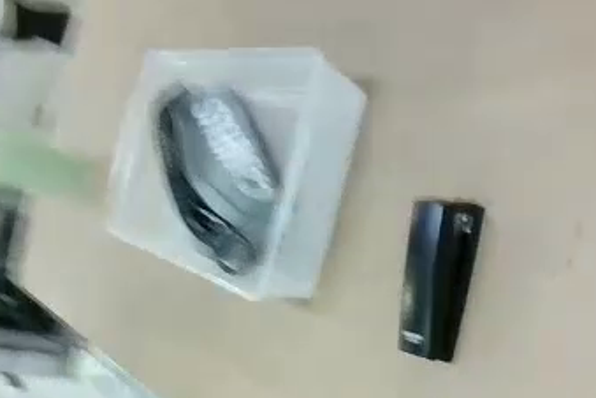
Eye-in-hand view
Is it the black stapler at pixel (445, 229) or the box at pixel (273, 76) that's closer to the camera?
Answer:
The nearer one is the black stapler.
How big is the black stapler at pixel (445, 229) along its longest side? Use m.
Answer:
It measures roughly 0.111 m.
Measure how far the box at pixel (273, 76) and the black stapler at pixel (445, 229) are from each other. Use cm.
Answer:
Straight line: 24.3 cm.
